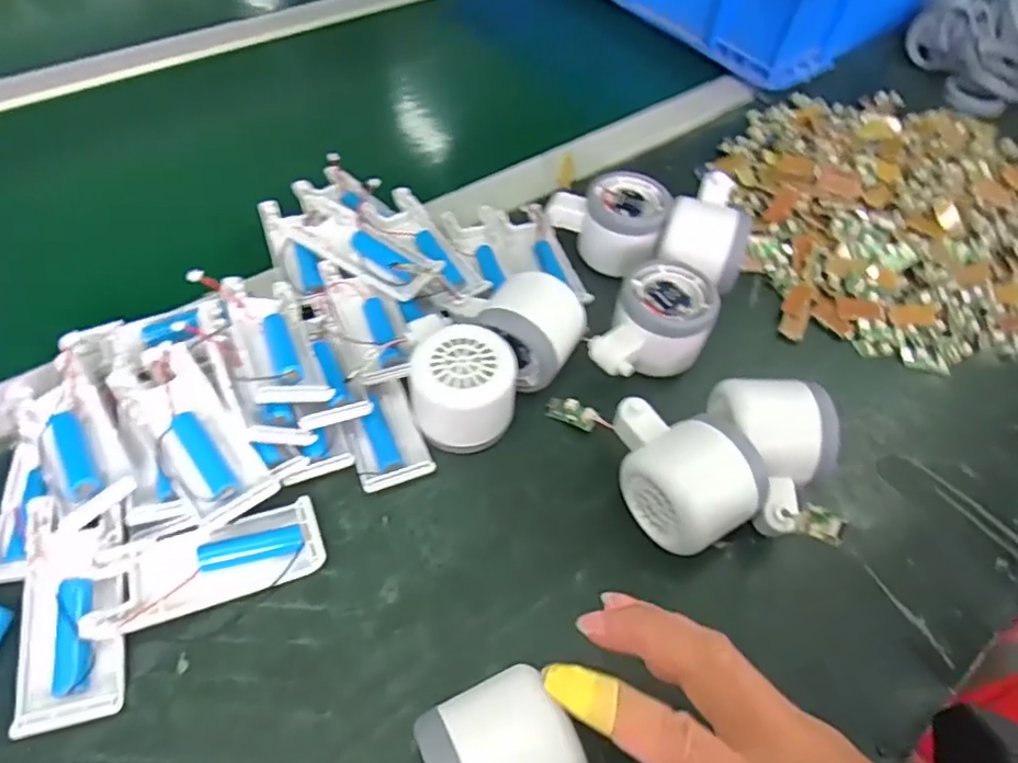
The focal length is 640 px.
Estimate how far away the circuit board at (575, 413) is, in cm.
39.0
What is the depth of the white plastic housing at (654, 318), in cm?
40.0
